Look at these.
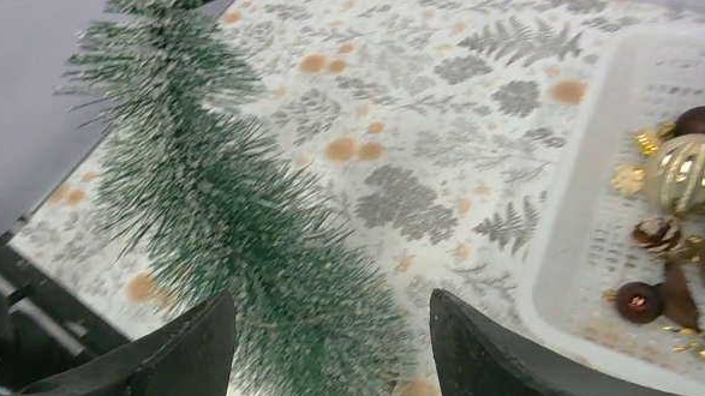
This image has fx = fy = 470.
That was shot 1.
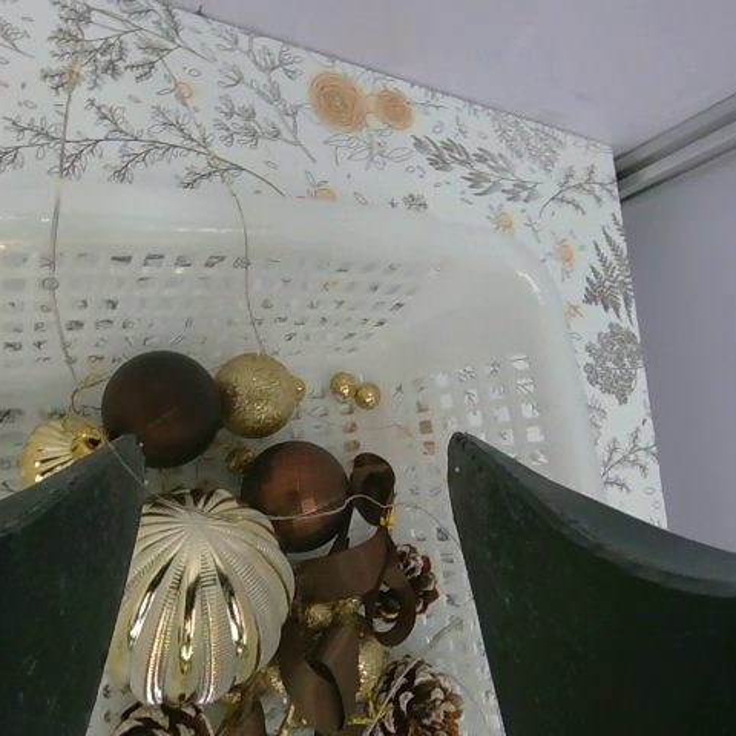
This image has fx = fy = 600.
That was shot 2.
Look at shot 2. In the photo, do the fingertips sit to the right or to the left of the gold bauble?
Right

